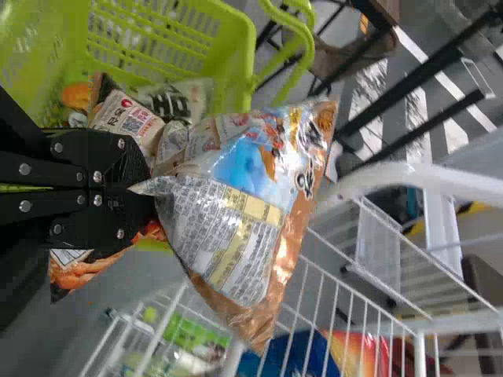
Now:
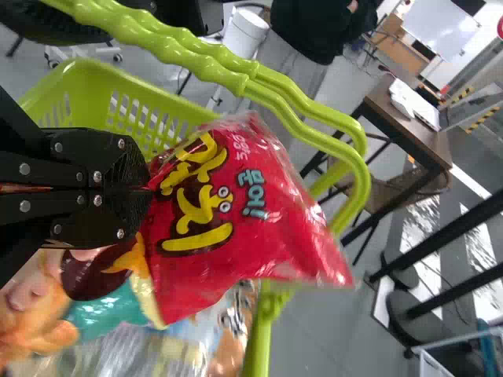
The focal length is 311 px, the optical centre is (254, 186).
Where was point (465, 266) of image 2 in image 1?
[403, 130]
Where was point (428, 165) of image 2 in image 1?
[378, 24]
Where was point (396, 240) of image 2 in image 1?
[346, 111]
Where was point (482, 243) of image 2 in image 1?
[420, 109]
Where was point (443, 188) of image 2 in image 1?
[390, 51]
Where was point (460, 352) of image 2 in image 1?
[390, 196]
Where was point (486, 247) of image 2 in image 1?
[422, 113]
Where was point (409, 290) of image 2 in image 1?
[355, 152]
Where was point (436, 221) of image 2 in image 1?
[382, 91]
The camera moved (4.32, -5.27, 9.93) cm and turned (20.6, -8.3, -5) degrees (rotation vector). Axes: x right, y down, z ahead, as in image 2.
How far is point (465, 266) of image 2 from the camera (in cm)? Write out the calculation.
In image 1: (403, 130)
Lens distortion: small
With the camera's turn undone = (403, 130) rotated by (-20.6, 8.3, 5) degrees = (465, 260)
Parallax in y = 260 − 266 = -6 px, too small to triangulate
Estimated depth ≈ 267.1 cm
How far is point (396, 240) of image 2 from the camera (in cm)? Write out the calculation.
In image 1: (346, 111)
Lens distortion: small
With the camera's turn undone = (346, 111) rotated by (-20.6, 8.3, 5) degrees = (397, 234)
Parallax in y = 234 − 240 = -6 px, too small to triangulate
Estimated depth ≈ 239.7 cm
